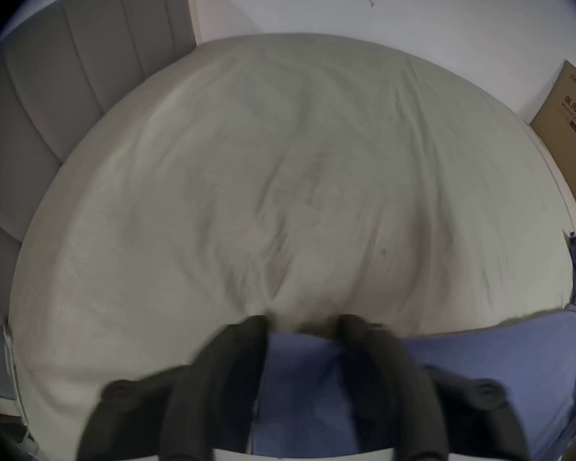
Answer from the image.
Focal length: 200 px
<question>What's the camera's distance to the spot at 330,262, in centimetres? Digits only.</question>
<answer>9.5</answer>
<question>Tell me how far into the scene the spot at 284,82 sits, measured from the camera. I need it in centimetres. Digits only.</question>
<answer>17.5</answer>
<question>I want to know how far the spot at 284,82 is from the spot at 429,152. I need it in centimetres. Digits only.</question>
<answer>15.6</answer>
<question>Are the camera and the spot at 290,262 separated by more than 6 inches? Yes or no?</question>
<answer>No</answer>
